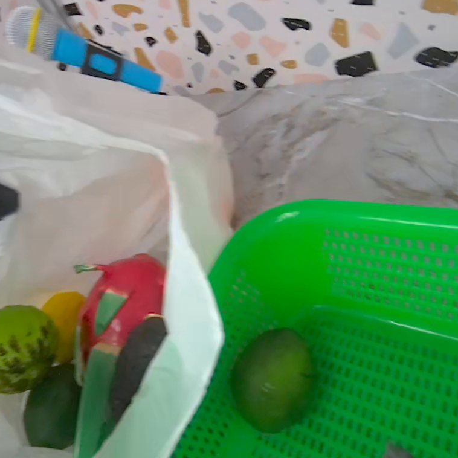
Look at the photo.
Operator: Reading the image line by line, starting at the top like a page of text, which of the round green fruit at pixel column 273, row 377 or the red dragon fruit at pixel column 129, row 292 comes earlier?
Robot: The red dragon fruit
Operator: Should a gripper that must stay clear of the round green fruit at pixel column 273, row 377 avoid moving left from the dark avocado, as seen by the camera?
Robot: No
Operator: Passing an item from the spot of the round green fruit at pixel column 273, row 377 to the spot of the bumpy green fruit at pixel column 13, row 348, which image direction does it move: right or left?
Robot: Left
